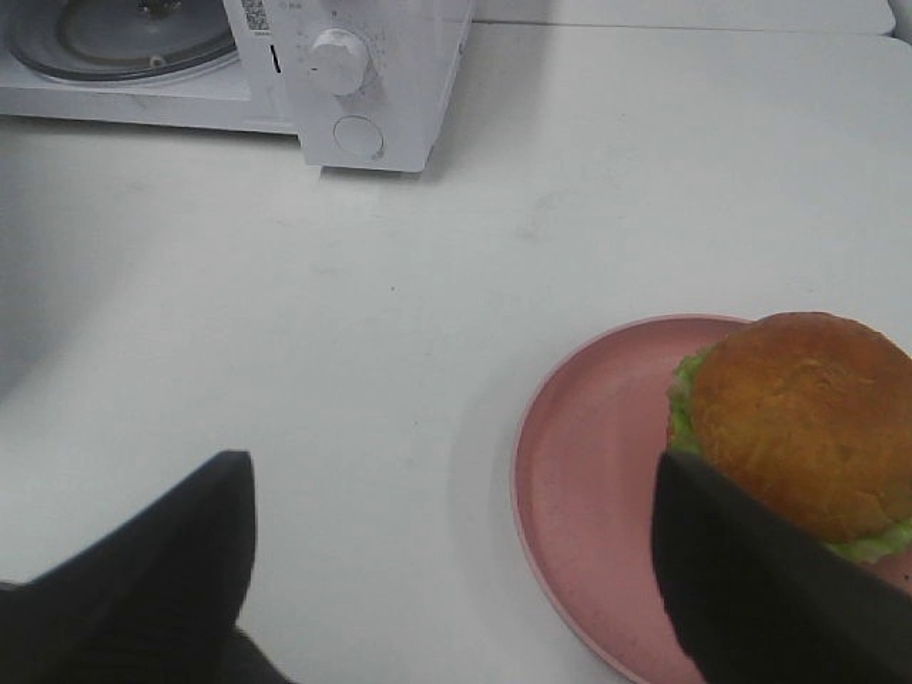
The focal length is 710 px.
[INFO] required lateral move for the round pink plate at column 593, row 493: right
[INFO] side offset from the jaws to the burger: 13.1 cm right
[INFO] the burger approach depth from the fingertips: 12.9 cm
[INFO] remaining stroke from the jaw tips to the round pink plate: 20.7 cm
